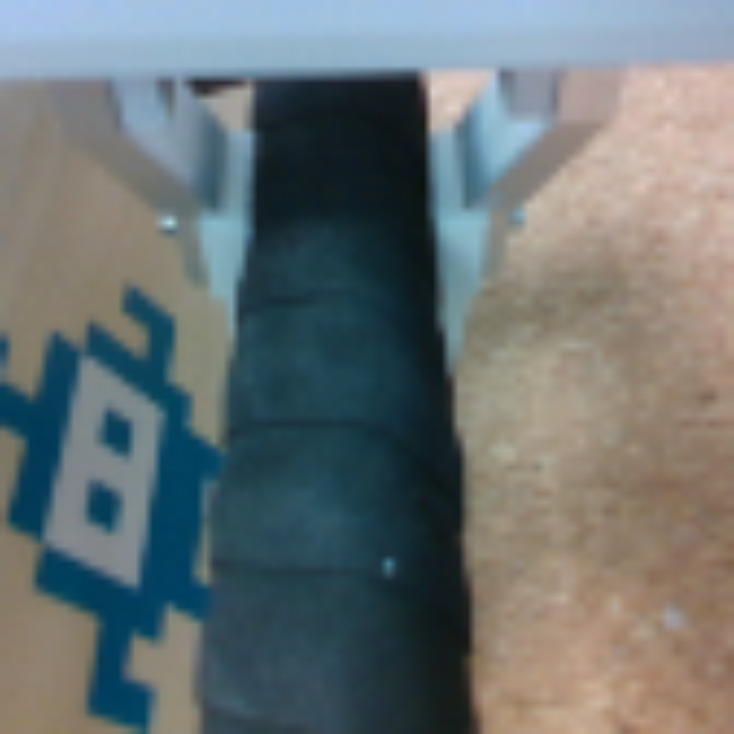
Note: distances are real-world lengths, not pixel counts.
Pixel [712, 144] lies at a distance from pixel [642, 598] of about 138mm.
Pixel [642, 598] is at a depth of 229mm.
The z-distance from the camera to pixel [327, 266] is 130mm.
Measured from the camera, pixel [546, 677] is 231mm away.
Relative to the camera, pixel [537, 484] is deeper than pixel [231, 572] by 145mm.
